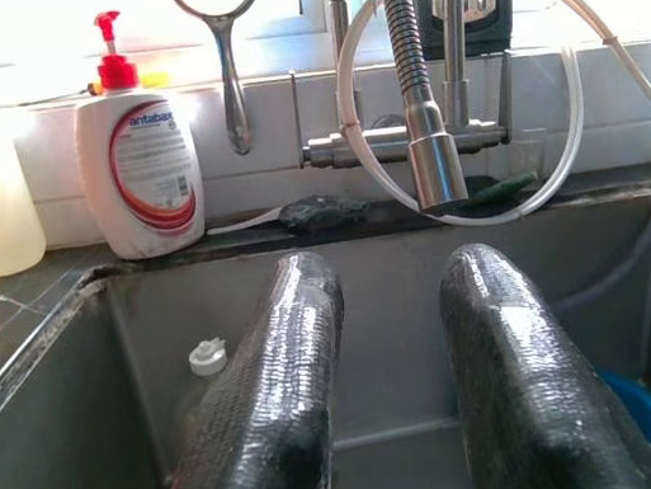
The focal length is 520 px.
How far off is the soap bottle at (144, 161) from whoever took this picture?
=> 39.5 cm
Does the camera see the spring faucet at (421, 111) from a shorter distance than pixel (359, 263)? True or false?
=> True
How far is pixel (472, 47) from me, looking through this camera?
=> 44.2 cm
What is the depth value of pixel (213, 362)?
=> 38.0 cm
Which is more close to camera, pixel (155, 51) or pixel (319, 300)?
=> Pixel (319, 300)
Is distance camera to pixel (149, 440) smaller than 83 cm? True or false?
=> True
